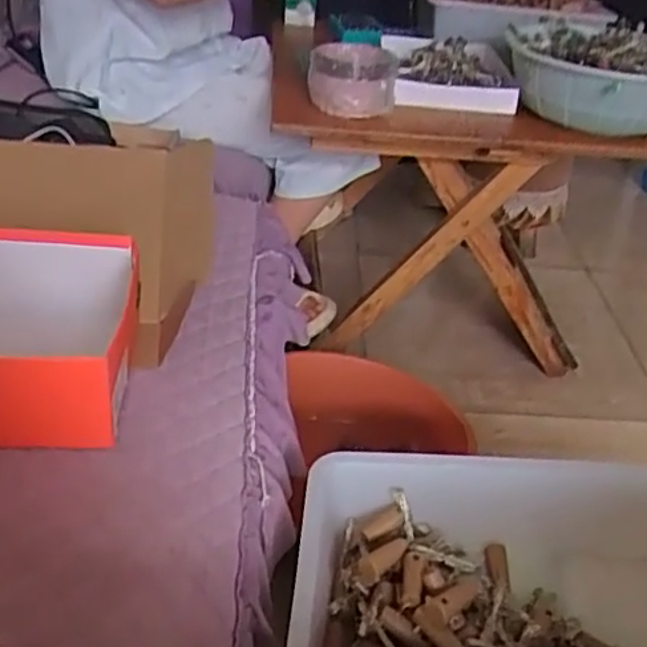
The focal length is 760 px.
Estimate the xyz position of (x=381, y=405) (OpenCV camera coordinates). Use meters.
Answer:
(0.092, 0.129, 1.181)

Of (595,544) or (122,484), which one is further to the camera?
(595,544)

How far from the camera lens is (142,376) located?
2.395 ft

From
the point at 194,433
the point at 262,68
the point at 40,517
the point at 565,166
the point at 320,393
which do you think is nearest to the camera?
the point at 40,517

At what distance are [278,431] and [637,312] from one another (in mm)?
1347

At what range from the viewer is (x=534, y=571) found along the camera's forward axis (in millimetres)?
745

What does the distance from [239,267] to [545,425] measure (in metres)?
0.73

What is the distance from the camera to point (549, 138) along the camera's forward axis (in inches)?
43.49

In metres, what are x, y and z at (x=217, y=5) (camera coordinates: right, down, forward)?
(-0.166, -0.495, 1.194)

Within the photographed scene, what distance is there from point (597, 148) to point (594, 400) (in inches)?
20.60

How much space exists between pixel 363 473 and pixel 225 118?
761 mm

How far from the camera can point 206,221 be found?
1037 millimetres

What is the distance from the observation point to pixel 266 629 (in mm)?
615

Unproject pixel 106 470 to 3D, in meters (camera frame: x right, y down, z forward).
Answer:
(-0.178, 0.121, 0.626)

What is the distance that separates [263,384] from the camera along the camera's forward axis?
78.6 centimetres

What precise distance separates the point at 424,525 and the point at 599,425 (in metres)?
0.79

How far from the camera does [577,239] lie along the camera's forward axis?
182.2 cm

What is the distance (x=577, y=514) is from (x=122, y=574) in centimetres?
42.2

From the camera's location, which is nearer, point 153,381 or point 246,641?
point 246,641

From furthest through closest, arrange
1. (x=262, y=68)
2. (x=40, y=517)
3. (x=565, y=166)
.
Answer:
(x=565, y=166) > (x=262, y=68) > (x=40, y=517)

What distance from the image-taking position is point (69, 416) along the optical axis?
611 millimetres

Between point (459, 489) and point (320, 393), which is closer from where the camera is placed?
point (459, 489)

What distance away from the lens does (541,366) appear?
1.46 m
